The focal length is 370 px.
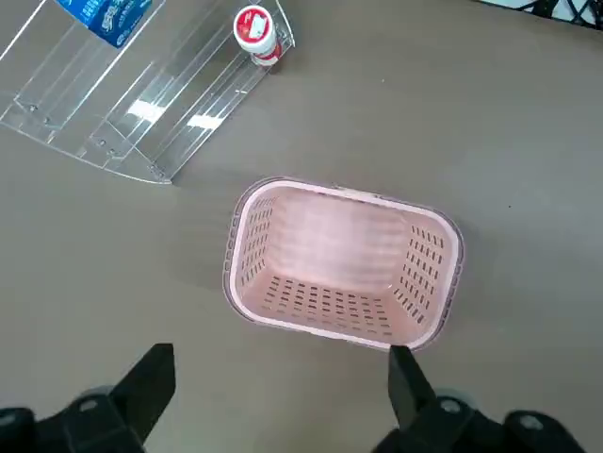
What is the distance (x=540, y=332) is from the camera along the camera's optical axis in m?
0.66

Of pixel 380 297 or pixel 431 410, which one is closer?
pixel 431 410

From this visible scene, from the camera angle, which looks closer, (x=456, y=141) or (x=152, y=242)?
(x=456, y=141)

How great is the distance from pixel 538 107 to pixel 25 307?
0.98 meters

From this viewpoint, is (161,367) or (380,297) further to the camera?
(380,297)

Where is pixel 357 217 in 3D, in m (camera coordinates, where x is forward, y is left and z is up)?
(0.629, -0.093, 0.024)

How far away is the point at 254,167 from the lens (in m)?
0.63

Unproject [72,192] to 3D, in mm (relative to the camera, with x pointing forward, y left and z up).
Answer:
(652, 415, 71)

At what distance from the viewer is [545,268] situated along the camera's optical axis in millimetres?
637

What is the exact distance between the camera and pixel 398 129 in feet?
2.00

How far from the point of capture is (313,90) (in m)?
0.61

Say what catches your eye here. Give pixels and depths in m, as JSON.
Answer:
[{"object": "blue carton", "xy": [104, 14], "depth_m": 0.369}, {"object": "small red-and-white bottle", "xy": [254, 33], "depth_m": 0.484}, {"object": "pink basket", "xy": [339, 193], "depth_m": 0.465}]

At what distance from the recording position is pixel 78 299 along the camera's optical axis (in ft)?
2.24

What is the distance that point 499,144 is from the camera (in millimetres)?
608

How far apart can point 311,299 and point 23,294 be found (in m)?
0.55

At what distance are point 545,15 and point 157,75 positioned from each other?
63.4 centimetres

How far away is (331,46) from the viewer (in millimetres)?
595

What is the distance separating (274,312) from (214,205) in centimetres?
23.8
